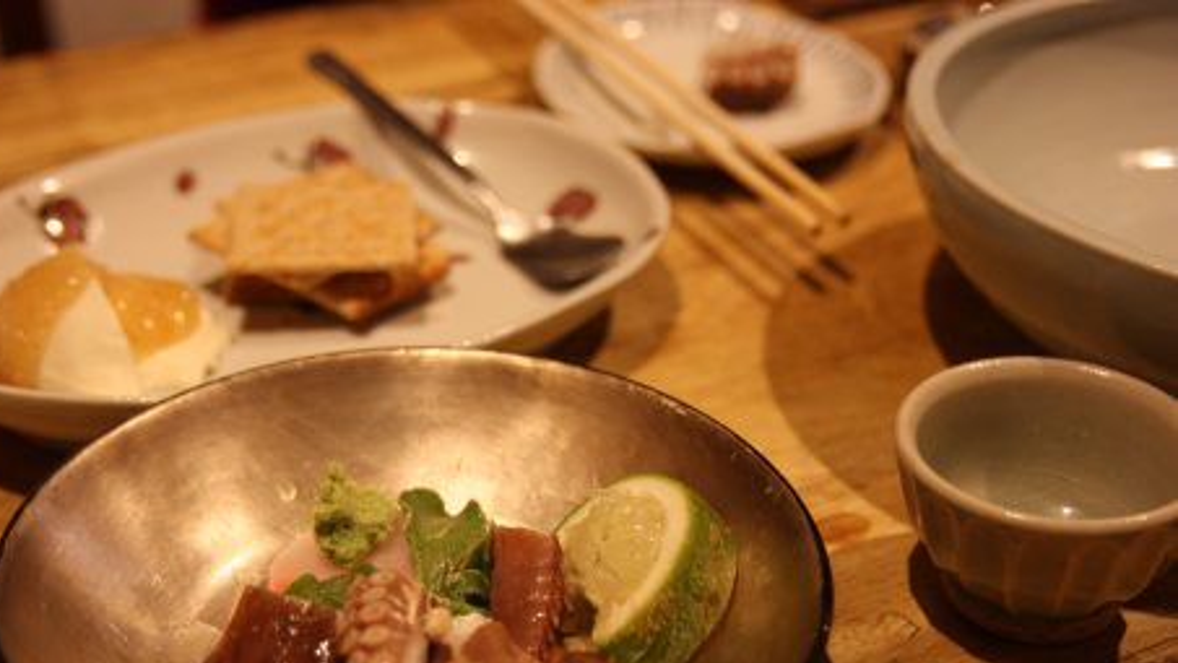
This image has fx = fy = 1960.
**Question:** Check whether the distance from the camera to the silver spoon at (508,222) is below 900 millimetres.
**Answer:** Yes.

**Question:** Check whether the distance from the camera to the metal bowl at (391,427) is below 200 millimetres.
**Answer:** No.

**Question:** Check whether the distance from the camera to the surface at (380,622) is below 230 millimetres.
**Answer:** No.

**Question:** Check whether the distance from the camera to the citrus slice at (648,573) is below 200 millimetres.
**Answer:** No.

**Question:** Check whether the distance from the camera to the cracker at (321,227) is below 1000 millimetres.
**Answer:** Yes.

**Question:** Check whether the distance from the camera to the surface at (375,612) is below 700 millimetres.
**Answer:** Yes.

